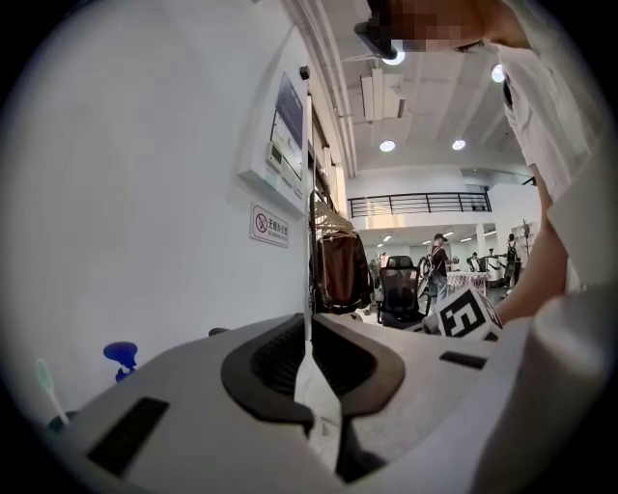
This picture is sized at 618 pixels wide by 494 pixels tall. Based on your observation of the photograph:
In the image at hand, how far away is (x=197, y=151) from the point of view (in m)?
0.248

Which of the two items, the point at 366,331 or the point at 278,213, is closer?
the point at 366,331

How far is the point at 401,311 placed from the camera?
1.526 meters

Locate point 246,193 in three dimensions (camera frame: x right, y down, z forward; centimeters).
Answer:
(-18.6, -15.1, 41.5)

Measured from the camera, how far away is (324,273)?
1.411m

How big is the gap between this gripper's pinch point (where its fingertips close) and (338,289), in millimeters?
1304

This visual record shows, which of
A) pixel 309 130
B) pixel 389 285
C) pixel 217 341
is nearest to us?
pixel 217 341

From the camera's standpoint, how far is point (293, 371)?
0.264ft

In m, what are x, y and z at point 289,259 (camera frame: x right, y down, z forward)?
(-0.082, 0.075, 0.652)

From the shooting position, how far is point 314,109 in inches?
107.25

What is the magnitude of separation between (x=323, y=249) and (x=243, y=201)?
114.0 cm

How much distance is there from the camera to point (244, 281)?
0.387 m

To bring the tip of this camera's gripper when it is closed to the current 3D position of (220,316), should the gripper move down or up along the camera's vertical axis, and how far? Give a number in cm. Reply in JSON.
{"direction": "down", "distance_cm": 12.3}

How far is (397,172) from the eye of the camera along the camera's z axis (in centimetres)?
497.6

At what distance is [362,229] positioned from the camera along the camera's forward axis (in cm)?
532.8

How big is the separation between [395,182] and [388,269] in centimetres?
485.7

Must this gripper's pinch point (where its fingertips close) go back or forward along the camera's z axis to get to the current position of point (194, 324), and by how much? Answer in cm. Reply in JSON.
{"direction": "forward", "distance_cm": 11.7}

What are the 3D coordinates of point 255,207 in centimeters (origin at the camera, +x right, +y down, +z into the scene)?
(-17.0, -11.4, 45.4)

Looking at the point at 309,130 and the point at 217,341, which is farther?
the point at 309,130

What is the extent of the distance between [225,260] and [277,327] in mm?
308

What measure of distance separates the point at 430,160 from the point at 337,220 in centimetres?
644.4

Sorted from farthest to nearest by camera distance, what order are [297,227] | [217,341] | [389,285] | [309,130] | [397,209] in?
[397,209] → [309,130] → [389,285] → [297,227] → [217,341]

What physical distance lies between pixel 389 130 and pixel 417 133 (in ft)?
3.576

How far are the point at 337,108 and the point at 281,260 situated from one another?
4.218 meters

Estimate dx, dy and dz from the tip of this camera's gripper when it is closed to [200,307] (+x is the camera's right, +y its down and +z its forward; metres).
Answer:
(-0.231, 0.082, 0.139)

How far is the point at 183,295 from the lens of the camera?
219mm

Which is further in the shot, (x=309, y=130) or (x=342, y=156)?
(x=342, y=156)
